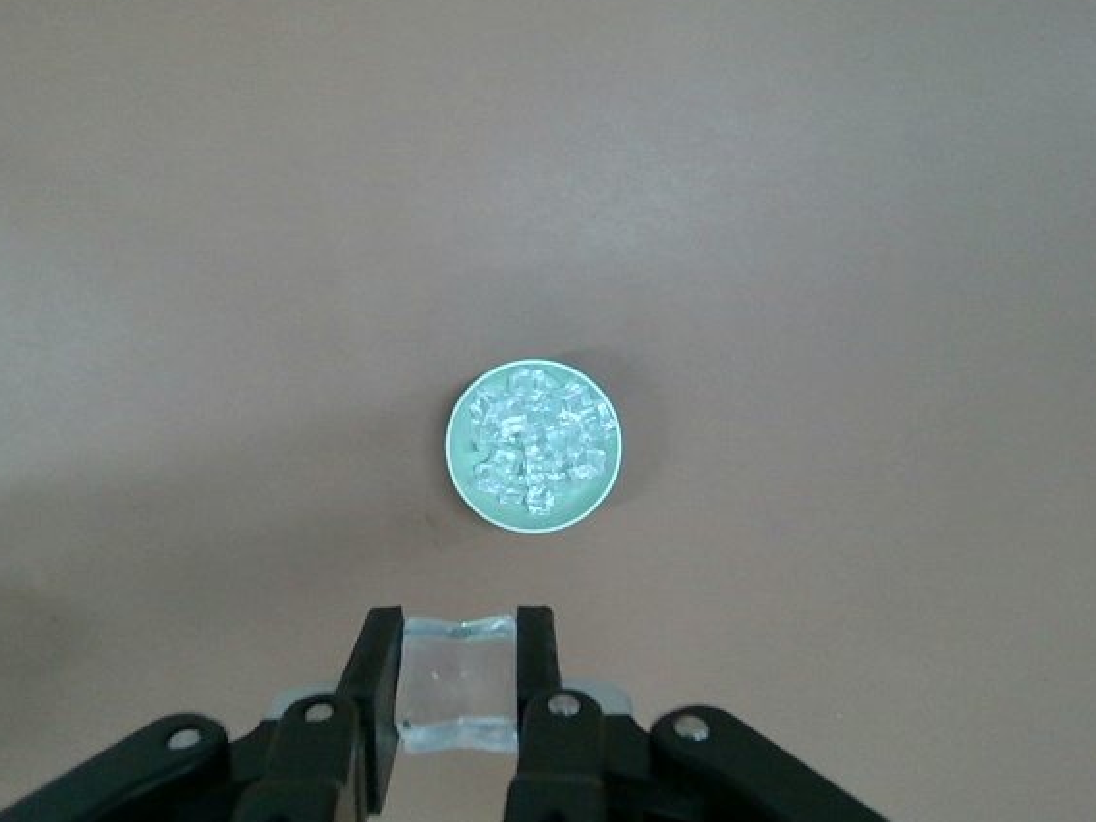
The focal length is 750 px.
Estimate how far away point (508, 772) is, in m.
0.656
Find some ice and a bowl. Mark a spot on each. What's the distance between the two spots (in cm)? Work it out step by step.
Ice: at (541, 437), depth ≈ 58.6 cm
Bowl: at (458, 462), depth ≈ 58.3 cm
Gap in the image plane ≈ 6.8 cm
Depth gap = 58.6 − 58.3 = 0.3 cm
Distance = √(gap in the image plane² + depth gap²) = √(6.8² + 0.3²) = 6.8 cm
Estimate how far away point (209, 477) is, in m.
0.632
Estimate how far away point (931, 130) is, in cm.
58.3
